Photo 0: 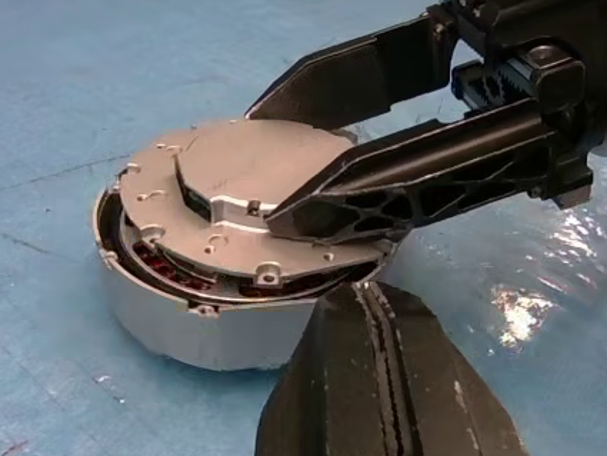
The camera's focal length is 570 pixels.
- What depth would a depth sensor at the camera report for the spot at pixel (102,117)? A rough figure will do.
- I'd estimate 28 cm.
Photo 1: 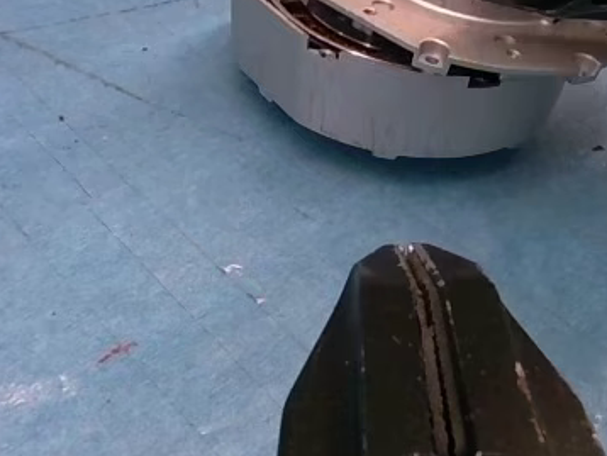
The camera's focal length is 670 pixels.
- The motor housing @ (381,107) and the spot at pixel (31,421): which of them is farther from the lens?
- The farther one is the motor housing @ (381,107).
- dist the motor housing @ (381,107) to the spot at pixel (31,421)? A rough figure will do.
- About 10 cm apart.
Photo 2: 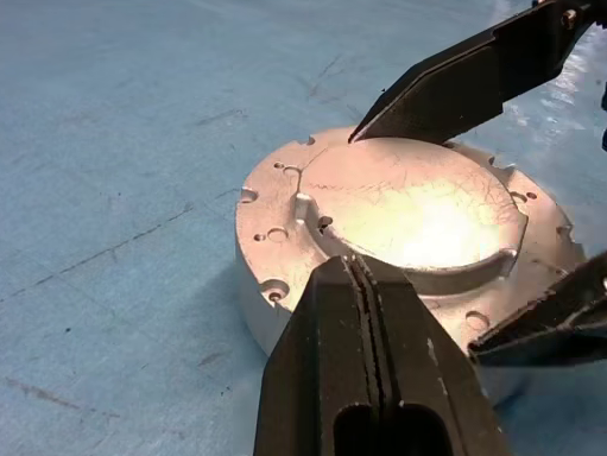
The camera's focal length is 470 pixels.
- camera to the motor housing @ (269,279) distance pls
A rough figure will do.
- The depth is 11 cm.
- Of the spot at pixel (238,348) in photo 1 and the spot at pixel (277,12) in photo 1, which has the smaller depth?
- The spot at pixel (238,348) in photo 1 is nearer the lens.
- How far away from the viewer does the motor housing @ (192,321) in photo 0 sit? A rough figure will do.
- The motor housing @ (192,321) in photo 0 sits about 15 cm away.
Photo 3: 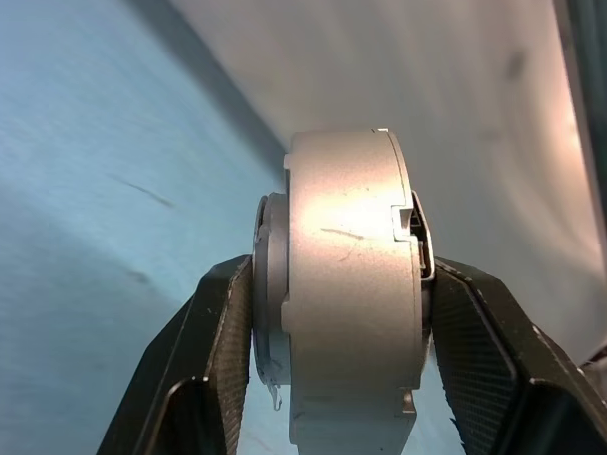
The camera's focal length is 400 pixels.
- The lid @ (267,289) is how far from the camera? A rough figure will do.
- Depth: 9 cm.
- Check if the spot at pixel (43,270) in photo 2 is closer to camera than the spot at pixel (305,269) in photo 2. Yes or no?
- no
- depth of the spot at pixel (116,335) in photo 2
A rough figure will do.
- The depth is 13 cm.
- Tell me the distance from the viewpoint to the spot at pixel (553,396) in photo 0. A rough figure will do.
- About 18 cm from the camera.
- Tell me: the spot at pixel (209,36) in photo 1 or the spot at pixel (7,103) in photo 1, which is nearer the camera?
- The spot at pixel (7,103) in photo 1, I think.
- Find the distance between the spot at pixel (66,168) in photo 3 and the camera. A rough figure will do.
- 20 cm, roughly.
